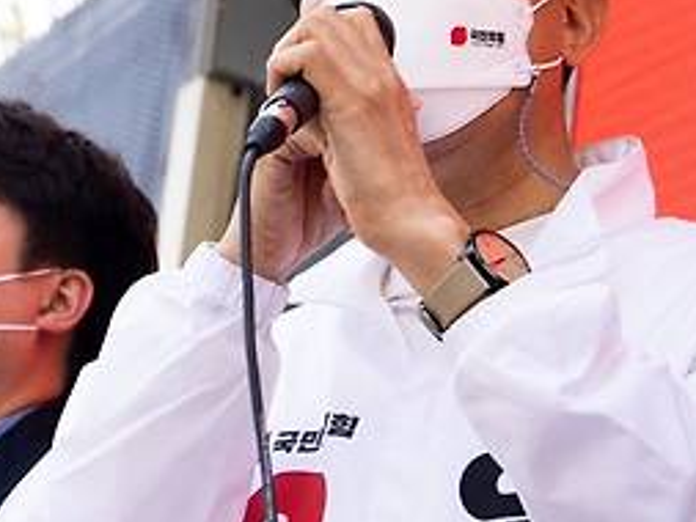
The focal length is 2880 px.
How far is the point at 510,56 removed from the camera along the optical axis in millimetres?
2704

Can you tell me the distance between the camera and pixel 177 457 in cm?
258

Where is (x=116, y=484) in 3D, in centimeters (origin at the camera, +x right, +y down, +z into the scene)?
(-21, 20, 258)

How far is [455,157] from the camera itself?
272 cm

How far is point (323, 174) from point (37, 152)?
4.13 feet

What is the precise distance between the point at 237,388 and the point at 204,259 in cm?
14

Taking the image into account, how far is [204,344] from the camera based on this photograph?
2610 mm

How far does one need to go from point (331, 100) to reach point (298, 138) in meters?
0.16

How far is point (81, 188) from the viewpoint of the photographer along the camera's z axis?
3873 millimetres

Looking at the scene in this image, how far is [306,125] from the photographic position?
8.27 ft

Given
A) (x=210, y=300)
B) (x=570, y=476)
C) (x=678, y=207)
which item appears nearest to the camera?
(x=570, y=476)

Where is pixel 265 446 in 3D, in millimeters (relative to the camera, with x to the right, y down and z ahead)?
(-69, 155, 2413)

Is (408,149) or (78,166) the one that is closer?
(408,149)

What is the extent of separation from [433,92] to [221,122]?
223 centimetres

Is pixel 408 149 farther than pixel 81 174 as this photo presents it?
No

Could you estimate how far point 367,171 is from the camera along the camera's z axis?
242 cm

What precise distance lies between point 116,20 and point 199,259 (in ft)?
8.53

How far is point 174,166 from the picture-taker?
4.85 meters

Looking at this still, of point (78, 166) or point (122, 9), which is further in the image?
point (122, 9)

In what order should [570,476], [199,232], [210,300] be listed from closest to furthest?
[570,476]
[210,300]
[199,232]

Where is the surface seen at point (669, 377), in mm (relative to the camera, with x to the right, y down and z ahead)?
(250, 91, 2268)

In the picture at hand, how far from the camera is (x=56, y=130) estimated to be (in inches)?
155

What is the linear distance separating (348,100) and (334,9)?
0.43 ft
